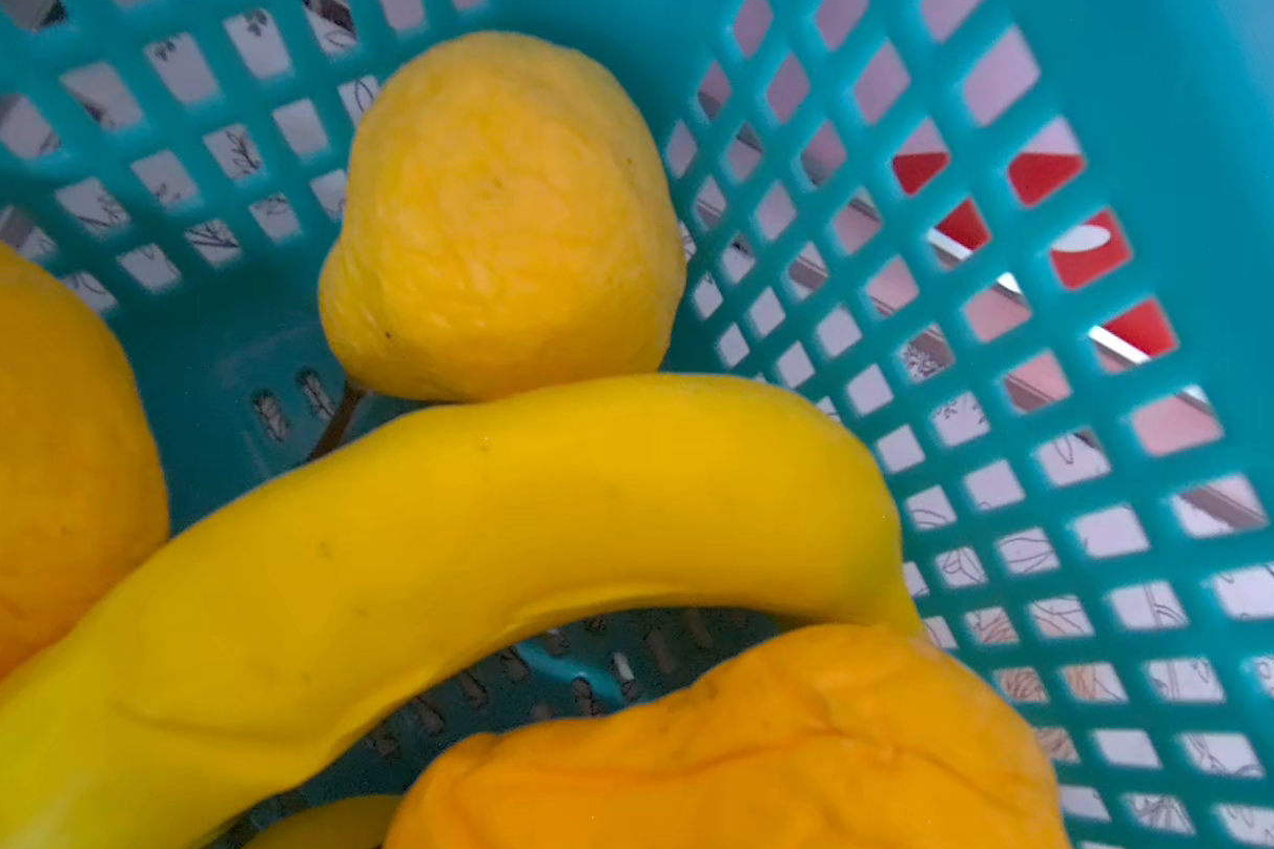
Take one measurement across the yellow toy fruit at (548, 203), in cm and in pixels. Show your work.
Physical span ≈ 5.3 cm
Edge pixels: (338, 241), (666, 183)
Span in pixels = √((666 − 338)² + (241 − 183)²) = 333 px
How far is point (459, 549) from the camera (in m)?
0.084
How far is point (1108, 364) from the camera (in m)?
0.086
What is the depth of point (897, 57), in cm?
9.3
